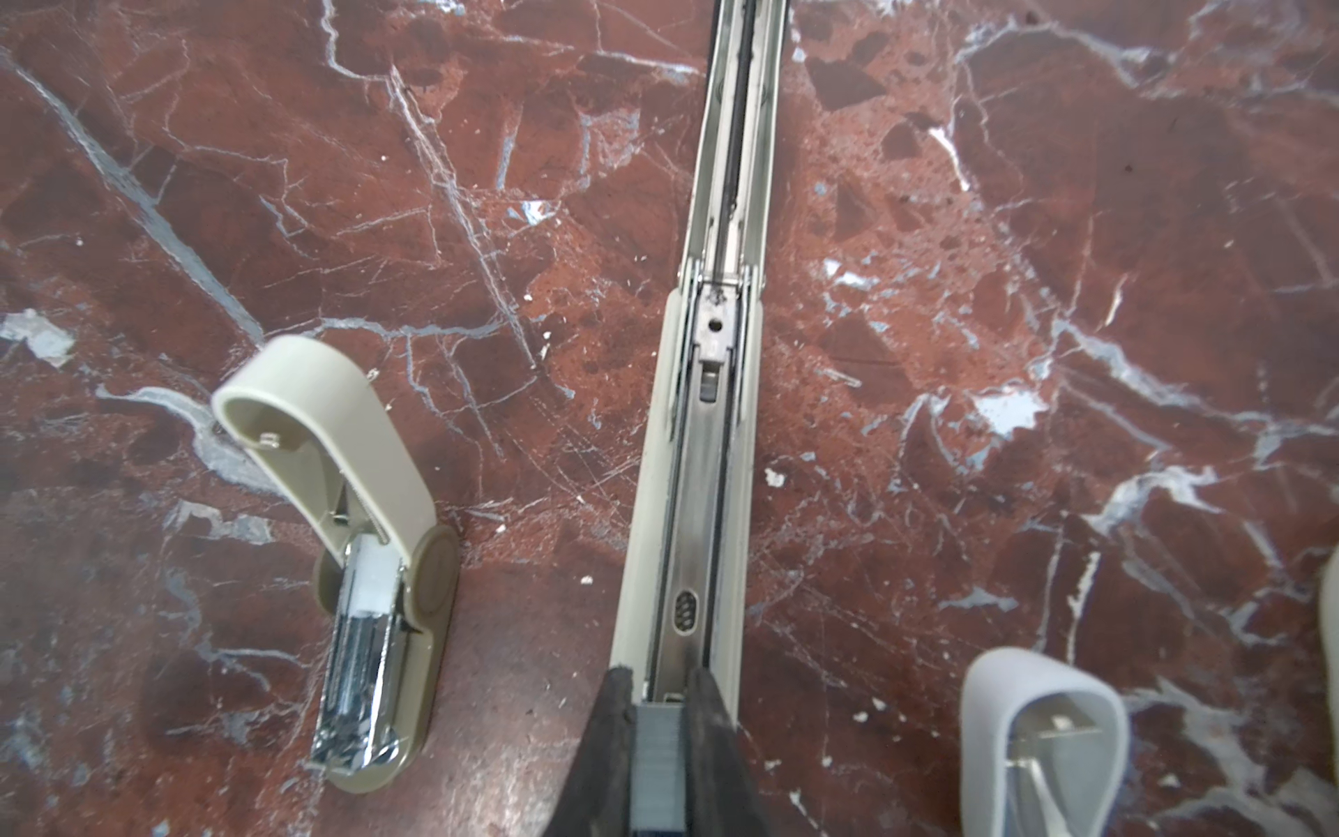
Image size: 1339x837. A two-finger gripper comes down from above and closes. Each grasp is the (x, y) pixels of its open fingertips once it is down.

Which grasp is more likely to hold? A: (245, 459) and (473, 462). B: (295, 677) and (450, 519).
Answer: A

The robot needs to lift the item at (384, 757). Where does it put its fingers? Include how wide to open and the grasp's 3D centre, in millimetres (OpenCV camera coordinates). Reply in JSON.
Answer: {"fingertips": [[280, 595], [471, 596]], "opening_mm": 52, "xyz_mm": [-74, 43, 125]}

